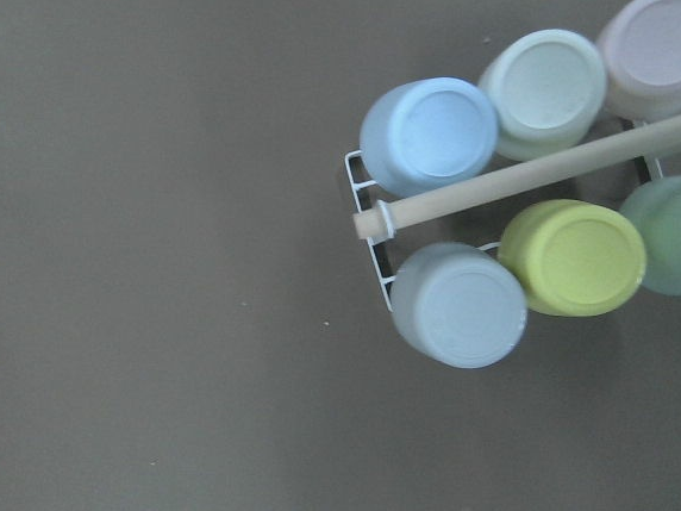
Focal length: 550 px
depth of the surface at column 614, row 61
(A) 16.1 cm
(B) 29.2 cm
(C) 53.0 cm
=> (B)
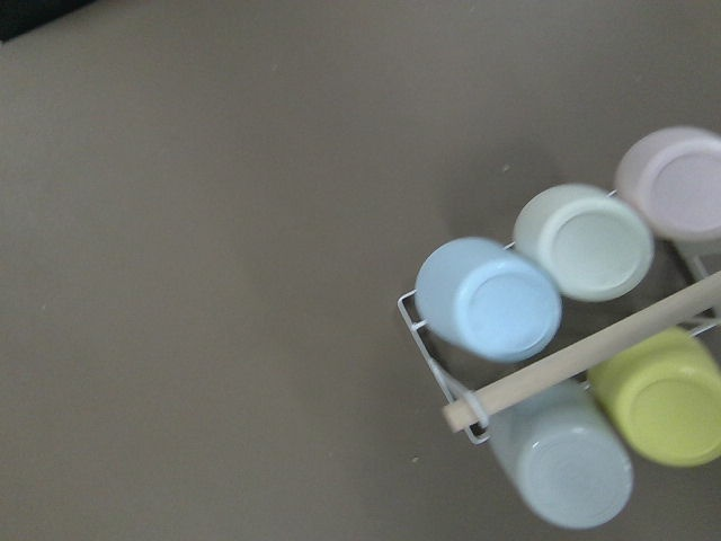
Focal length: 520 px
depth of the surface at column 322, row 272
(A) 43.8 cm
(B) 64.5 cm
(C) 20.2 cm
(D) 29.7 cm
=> (A)
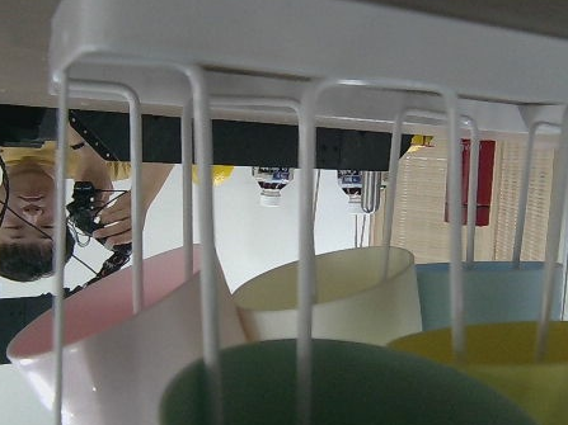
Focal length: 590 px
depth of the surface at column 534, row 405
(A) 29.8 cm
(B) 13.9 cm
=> (B)
